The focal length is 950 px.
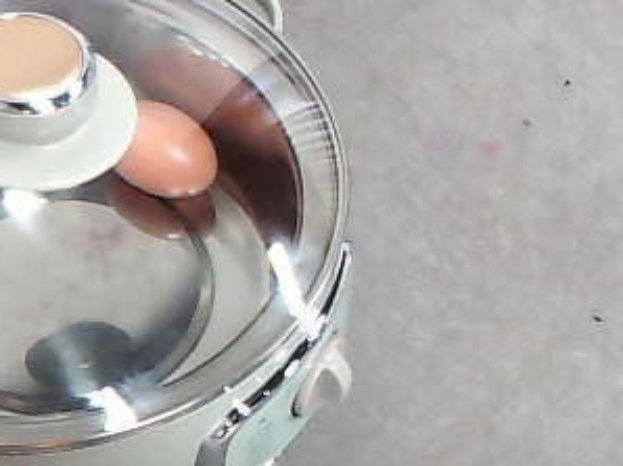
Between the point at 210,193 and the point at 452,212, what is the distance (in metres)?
0.163

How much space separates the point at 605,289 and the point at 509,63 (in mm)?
180

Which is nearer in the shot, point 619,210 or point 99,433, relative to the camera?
point 99,433

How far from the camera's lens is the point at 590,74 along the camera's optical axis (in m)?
0.651

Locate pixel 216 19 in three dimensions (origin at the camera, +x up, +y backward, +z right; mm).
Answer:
(95, -445, -41)

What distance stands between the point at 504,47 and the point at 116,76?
0.358 meters

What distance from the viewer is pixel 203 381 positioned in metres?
0.346

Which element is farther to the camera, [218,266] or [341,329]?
[218,266]

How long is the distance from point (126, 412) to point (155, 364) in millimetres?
107

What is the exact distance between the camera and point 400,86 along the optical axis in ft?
2.041

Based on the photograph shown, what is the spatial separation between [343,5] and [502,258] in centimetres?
21.2

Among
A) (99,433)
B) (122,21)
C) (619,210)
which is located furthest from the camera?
(619,210)

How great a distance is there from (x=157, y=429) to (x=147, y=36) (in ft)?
0.641

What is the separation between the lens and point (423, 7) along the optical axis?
665 millimetres

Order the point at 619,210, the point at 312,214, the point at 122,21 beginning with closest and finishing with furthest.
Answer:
the point at 312,214
the point at 122,21
the point at 619,210

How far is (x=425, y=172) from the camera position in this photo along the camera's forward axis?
1.926ft

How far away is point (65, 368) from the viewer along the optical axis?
44.0 cm

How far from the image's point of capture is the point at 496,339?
0.528 meters

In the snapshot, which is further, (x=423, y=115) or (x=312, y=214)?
(x=423, y=115)

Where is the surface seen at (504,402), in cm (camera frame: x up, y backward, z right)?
(-9.3, -50.7, 10.5)

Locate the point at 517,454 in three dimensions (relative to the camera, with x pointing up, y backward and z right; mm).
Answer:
(-118, -491, 109)

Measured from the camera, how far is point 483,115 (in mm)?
618

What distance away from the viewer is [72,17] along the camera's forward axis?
45.1 centimetres
